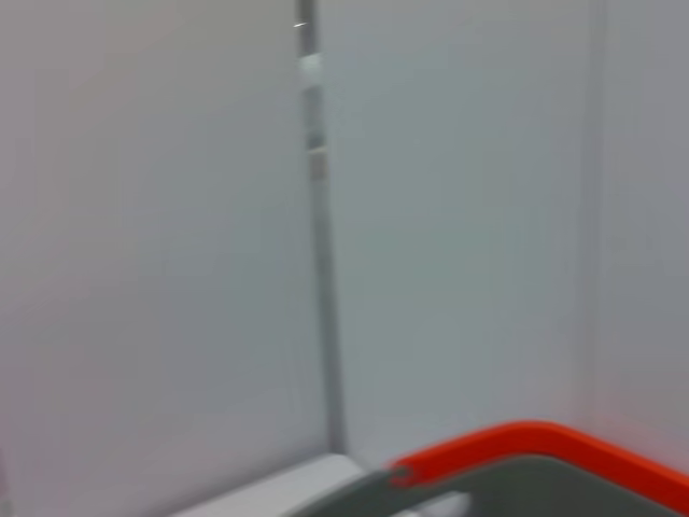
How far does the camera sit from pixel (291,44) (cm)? 73.7 centimeters.
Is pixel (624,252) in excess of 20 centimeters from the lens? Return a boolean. True
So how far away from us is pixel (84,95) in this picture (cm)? 65.5 centimeters.
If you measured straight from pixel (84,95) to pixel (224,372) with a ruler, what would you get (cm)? 34.4 centimeters.
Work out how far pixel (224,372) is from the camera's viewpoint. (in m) 0.784 meters.
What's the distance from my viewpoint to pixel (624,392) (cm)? 45.3 centimeters.
